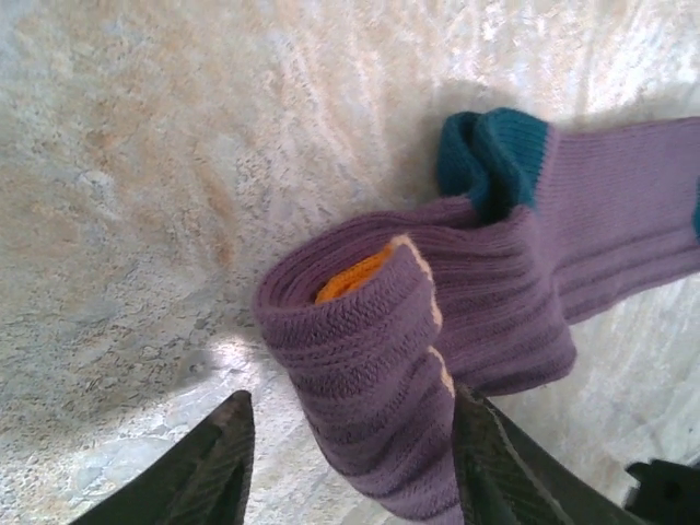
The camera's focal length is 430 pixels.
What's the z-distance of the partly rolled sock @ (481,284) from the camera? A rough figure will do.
Roughly 5 inches
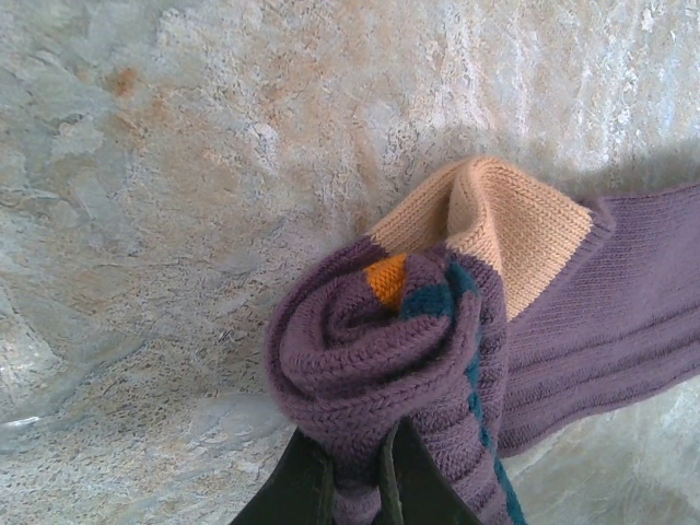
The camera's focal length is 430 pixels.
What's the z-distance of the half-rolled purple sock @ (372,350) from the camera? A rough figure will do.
Roughly 3 inches
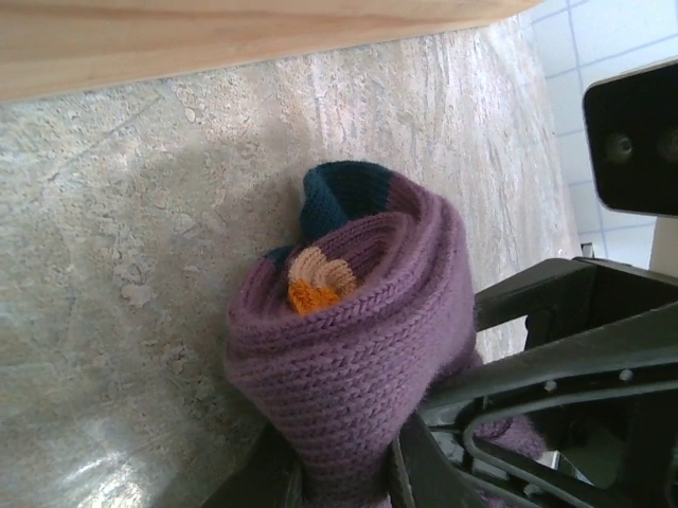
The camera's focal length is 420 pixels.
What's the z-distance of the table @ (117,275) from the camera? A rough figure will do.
Roughly 3 inches
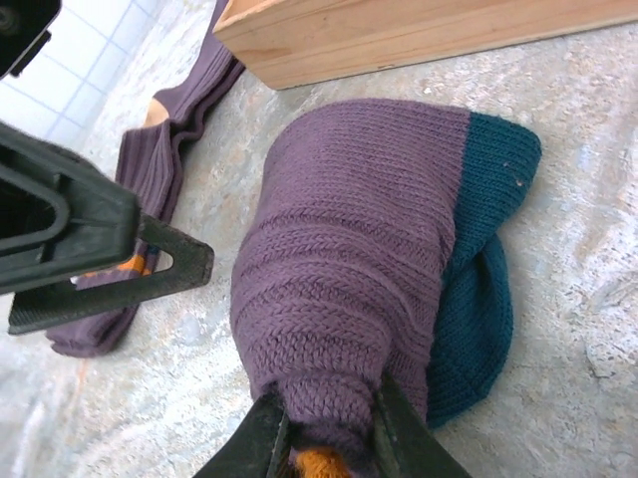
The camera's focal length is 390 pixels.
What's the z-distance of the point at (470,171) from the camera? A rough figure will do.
Roughly 4 inches
